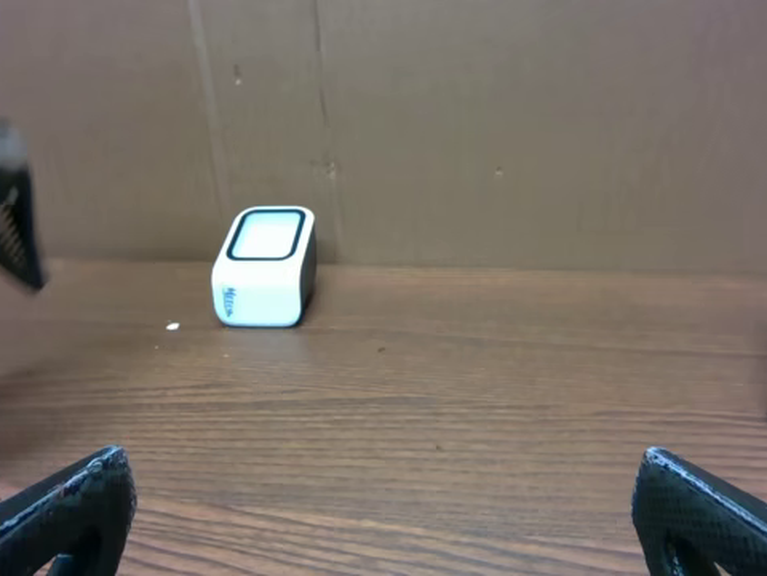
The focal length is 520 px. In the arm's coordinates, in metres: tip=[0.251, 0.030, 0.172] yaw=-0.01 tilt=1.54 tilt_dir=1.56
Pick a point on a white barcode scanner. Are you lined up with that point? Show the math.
White barcode scanner: at (266, 264)
Where the gripper would land if it went straight down: below the image
Offset right in the image ≈ -0.120 m
Offset up in the image ≈ 0.398 m
Image right, in the arm's axes = (cos(yaw), sin(yaw)) = (cos(-0.01), sin(-0.01)) = (1.000, -0.010)
Image up, in the arm's axes = (-sin(yaw), cos(yaw)) = (0.010, 1.000)
Move = offset right × image right + offset up × image up = -0.120 × (1.000, -0.010) + 0.398 × (0.010, 1.000) = (-0.116, 0.399) m
Target = tip + move = (0.251, 0.030) + (-0.116, 0.399) = (0.135, 0.429) m
Distance to move = √((-0.116)² + 0.399²) = 0.416 m
Lined up (within 0.02 m)? 0.416 ≥ 0.02, so no
